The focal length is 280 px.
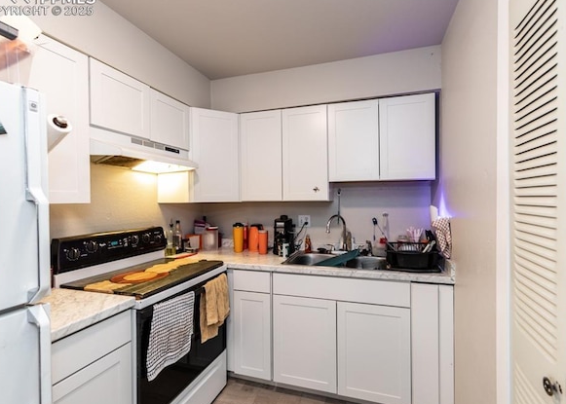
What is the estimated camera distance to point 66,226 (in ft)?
5.38

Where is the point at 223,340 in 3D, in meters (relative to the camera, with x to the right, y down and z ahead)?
(-0.45, 1.04, 2.07)

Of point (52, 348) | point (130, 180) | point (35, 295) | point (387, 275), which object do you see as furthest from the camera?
point (130, 180)

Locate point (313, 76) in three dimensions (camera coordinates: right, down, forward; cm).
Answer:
(26, -106, 234)

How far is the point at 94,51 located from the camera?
1.58 metres

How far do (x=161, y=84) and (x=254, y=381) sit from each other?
236 centimetres

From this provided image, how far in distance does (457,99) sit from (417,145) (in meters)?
0.54

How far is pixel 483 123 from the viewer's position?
1.14 metres

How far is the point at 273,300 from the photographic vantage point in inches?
78.9

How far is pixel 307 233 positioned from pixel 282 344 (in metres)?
0.98

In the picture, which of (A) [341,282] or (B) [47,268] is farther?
(A) [341,282]

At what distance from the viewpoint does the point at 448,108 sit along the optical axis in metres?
1.77

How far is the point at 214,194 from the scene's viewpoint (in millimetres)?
2377

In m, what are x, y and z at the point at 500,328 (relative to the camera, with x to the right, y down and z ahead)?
(0.79, 0.46, 1.00)

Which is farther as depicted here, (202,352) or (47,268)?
(202,352)

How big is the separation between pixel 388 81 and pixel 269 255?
1707 millimetres

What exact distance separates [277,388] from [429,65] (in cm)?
266

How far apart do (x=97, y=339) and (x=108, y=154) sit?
0.93 meters

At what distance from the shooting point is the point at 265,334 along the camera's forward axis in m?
2.03

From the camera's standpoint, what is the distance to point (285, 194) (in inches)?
94.1

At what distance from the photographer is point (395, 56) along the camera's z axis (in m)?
2.13

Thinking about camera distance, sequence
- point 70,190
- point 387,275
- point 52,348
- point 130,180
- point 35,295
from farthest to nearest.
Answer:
point 130,180, point 387,275, point 70,190, point 52,348, point 35,295

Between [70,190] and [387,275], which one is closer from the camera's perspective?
[70,190]
